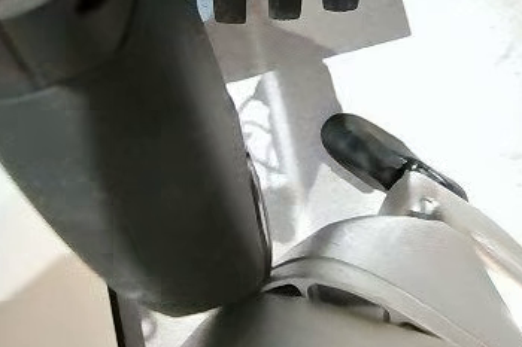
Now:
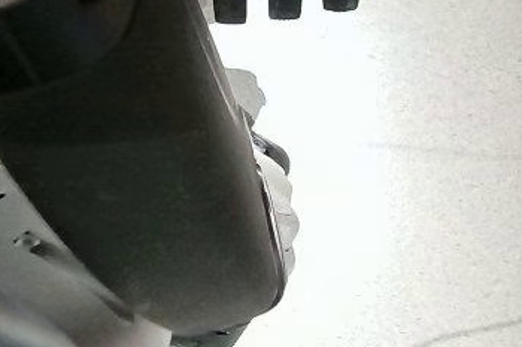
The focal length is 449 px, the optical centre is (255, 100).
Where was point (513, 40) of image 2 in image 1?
out of view
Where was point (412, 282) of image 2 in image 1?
out of view
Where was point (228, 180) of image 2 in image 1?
on the gripper
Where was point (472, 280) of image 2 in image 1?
out of view
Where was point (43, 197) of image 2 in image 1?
on the gripper
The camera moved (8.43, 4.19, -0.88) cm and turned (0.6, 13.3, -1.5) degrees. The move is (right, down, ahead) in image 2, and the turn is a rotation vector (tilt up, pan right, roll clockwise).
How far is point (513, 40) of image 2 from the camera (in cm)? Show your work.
Match in image 1: out of view, so can't triangulate
Depth ≈ 61.7 cm
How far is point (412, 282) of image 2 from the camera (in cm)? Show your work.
Match in image 1: out of view, so can't triangulate
Depth ≈ 62.1 cm
